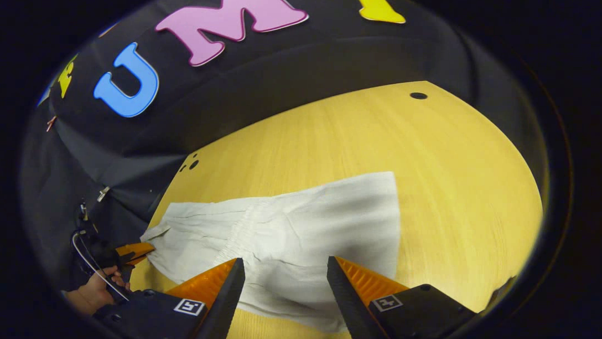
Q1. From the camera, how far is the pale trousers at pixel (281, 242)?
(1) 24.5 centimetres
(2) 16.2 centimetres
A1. 1

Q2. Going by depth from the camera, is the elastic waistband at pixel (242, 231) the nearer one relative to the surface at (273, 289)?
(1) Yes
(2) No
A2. 2

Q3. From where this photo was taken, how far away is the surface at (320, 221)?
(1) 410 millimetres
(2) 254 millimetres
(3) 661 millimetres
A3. 2

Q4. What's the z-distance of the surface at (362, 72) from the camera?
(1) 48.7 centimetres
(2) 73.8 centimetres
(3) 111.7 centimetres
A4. 1

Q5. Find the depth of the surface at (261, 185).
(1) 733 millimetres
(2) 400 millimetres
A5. 2

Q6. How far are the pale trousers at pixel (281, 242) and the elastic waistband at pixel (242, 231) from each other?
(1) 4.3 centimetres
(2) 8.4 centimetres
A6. 2

